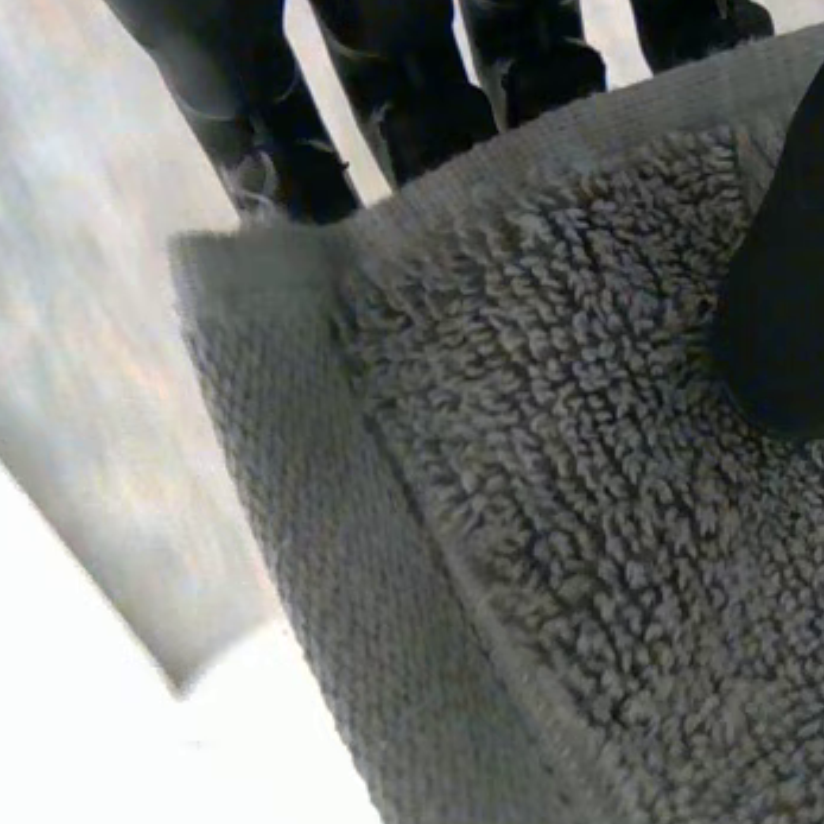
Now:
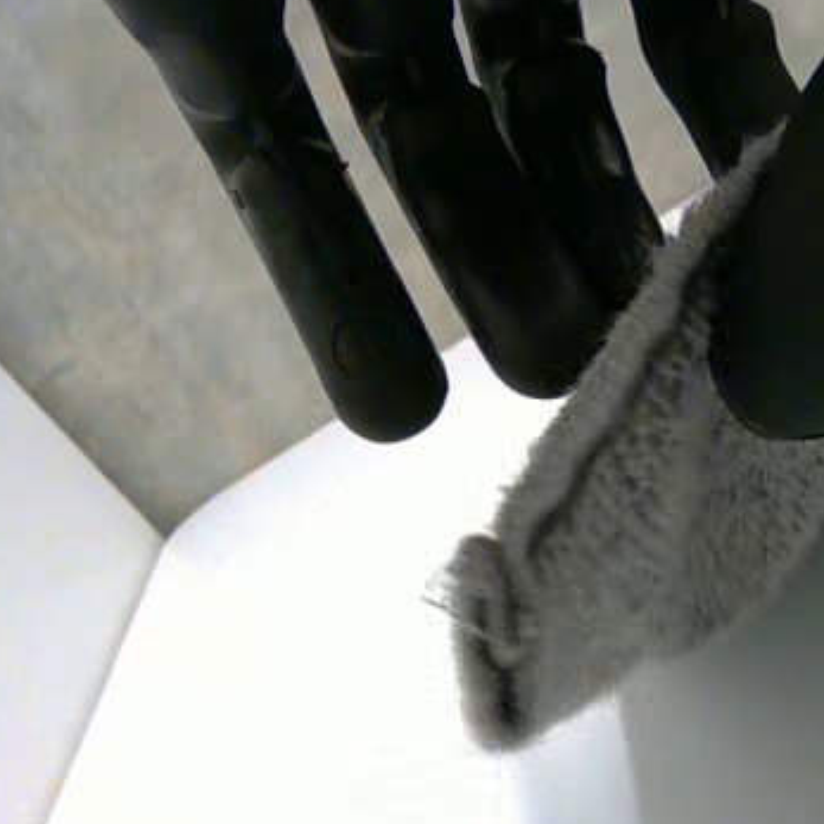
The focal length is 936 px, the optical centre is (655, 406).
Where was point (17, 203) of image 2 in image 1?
[70, 332]
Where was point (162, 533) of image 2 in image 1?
[178, 685]
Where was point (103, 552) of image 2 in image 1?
[113, 719]
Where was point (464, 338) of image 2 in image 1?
hidden
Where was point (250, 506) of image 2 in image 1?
[278, 675]
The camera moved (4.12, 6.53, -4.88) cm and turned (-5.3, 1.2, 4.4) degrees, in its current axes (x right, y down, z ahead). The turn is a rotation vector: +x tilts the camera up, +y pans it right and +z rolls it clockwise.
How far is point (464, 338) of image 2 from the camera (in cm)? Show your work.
Match in image 1: hidden, so can't triangulate
Depth by eye ≈ 72.5 cm
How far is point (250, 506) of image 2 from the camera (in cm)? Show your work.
Match in image 1: (278, 675)
Lens distortion: small
Without the rotation = (278, 675) rotated by (5.3, -1.2, -4.4) degrees = (282, 614)
Disparity in y = 614 − 506 = 108 px
Pixels from centre = 614 − 406 = 208 px
Depth = (focal length × move down − pixels from centre × move ahead) ÷ disparity = (936 × 6.53 − 208 × (-4.88)) ÷ 108 = (6112.08 − (-1015.04)) ÷ 108 = 7127.12 ÷ 108 = 66.0 cm
